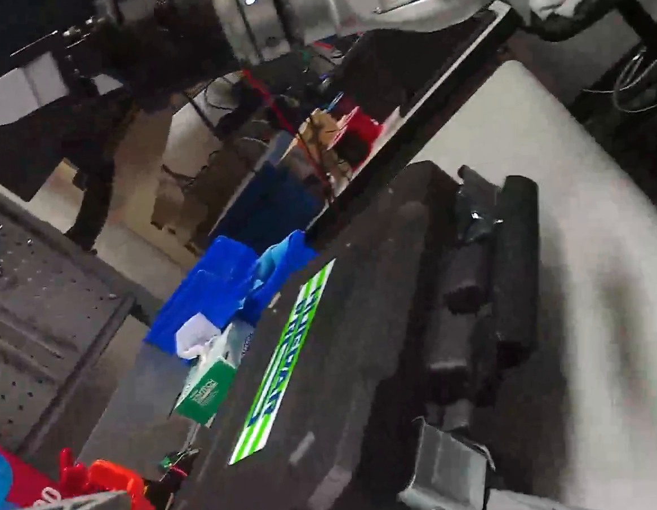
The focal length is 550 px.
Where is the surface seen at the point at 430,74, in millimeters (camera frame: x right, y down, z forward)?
(186, -330, 1034)

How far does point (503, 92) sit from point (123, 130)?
0.724 metres

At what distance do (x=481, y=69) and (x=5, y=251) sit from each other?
31.84 inches

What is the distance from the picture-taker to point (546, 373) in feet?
1.000

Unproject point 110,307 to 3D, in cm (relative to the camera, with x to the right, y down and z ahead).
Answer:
(-35.0, 7.8, 86.2)

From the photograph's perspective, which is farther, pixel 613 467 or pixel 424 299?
pixel 424 299

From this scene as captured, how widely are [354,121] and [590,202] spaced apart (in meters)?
0.742

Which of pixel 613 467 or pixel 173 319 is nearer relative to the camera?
pixel 613 467

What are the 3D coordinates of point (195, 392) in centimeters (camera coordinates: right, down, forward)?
(-18.3, 18.5, 73.2)

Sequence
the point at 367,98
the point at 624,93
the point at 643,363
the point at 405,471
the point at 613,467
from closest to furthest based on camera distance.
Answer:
1. the point at 405,471
2. the point at 613,467
3. the point at 643,363
4. the point at 367,98
5. the point at 624,93

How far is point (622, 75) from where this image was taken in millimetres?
2144

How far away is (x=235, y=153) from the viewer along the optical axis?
137.2 centimetres

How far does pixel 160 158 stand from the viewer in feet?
3.646

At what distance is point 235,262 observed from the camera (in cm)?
78.3

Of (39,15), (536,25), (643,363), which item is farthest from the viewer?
(536,25)

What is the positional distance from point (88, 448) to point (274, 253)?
15.12 inches

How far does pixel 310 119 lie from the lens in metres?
1.126

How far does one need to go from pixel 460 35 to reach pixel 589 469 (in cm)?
91.1

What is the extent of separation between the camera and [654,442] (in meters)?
0.220

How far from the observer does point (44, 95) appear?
0.305 metres

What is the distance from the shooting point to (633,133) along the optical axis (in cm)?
203.0

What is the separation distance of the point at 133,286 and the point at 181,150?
747 millimetres

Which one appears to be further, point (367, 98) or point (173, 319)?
point (367, 98)
